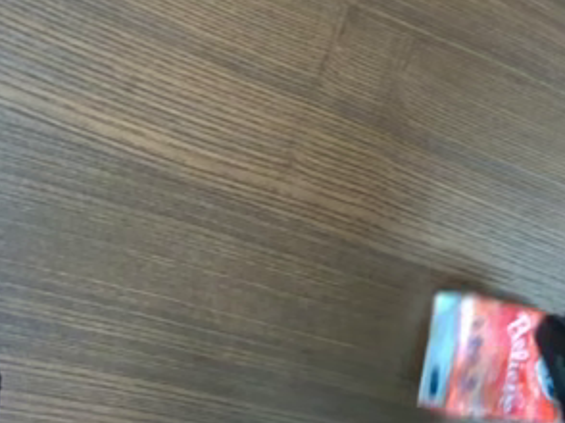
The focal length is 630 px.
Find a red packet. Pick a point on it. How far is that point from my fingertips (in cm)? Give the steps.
Where the fingertips would meet: at (304, 361), depth ≈ 9.5 cm
Red packet: at (485, 381), depth ≈ 29.2 cm
Ahead = object depth - fingertip depth = 29.2 - 9.5 = 19.7 cm
Right of the fingertips ≈ 8.3 cm
Down from the fingertips ≈ 8.0 cm
Straight-line distance = √(ahead² + right² + down²) = √(19.7² + 8.3² + 8.0²) = 22.8 cm
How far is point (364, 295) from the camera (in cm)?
29.0
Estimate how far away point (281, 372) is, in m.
0.28
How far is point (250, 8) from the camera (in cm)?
27.5
